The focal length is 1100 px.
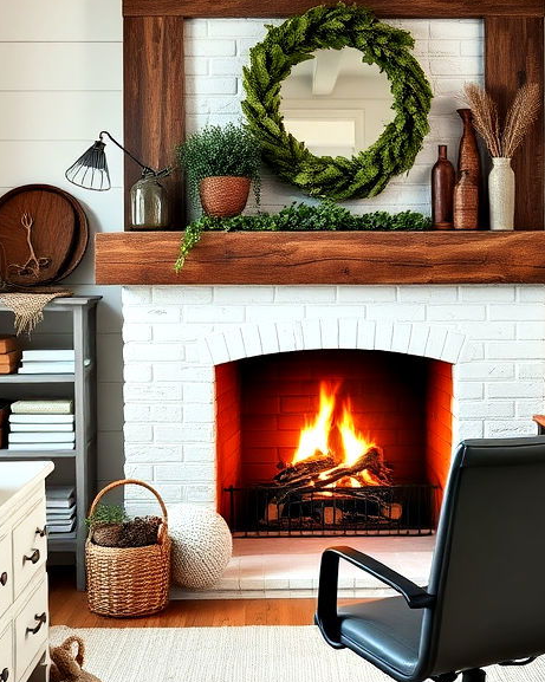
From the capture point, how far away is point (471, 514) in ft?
8.00

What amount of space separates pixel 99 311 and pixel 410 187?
1.44 meters

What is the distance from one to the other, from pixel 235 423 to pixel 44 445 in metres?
0.96

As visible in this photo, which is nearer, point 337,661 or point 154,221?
point 337,661

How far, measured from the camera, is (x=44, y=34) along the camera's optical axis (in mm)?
4765

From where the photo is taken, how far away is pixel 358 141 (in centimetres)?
453

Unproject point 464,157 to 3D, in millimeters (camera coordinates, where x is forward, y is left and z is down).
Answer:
(4459, -780, -746)

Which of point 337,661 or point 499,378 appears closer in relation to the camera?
point 337,661

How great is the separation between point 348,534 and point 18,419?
151 centimetres

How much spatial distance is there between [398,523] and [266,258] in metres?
1.39

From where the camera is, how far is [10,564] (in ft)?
9.08

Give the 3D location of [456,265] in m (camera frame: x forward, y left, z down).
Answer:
(4.35, -0.73, -0.30)

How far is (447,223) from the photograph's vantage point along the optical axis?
4.48 meters

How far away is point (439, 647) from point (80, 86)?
124 inches

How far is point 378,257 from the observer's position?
4.34 m

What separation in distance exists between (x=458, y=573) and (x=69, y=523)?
2408mm

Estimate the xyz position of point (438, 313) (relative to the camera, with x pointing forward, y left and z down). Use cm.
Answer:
(446, -67, -11)

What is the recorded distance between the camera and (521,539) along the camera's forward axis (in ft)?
8.25

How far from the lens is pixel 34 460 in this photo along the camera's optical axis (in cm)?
469

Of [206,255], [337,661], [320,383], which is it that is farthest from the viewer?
[320,383]

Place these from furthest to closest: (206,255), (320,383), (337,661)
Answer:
1. (320,383)
2. (206,255)
3. (337,661)

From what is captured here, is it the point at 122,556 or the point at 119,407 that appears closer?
the point at 122,556

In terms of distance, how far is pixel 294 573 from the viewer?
14.5 feet
